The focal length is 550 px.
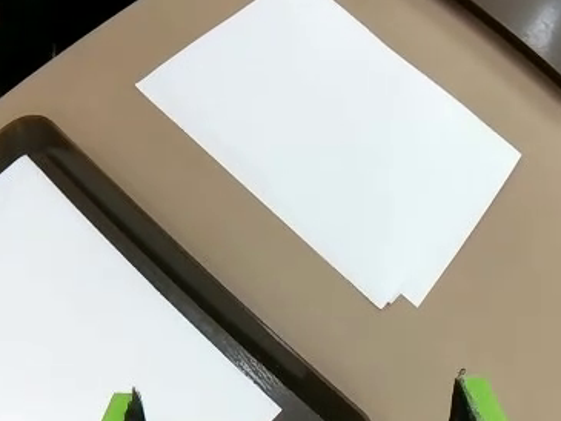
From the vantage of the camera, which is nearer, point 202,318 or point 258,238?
point 202,318

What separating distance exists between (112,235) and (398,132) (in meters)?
0.283

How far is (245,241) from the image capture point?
0.451 m

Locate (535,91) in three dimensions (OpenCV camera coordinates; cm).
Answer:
(29.6, -14.2, 59.1)

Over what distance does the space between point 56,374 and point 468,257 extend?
36.6cm

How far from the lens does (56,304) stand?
1.308ft

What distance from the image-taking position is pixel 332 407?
0.405 meters

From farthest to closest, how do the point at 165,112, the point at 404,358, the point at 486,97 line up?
1. the point at 486,97
2. the point at 165,112
3. the point at 404,358

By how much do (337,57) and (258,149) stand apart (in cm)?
14.1

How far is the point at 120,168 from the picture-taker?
0.456 metres

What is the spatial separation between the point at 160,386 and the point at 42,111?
0.264 m

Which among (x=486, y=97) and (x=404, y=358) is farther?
(x=486, y=97)

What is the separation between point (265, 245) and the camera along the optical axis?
1.488 feet

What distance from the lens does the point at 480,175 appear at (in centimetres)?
52.5

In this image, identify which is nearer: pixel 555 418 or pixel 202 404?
pixel 202 404

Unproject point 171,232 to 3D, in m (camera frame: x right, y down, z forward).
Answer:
(-0.088, 0.018, 0.442)

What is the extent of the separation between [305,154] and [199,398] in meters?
0.231

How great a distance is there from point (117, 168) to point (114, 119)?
5.0 centimetres

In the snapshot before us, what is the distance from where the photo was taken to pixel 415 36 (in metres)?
0.583

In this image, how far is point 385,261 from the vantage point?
18.44 inches

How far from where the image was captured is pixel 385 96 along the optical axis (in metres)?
0.540

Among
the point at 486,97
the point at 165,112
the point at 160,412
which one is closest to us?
the point at 160,412

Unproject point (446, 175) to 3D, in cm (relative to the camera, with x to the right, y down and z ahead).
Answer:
(15.9, -3.4, 51.7)
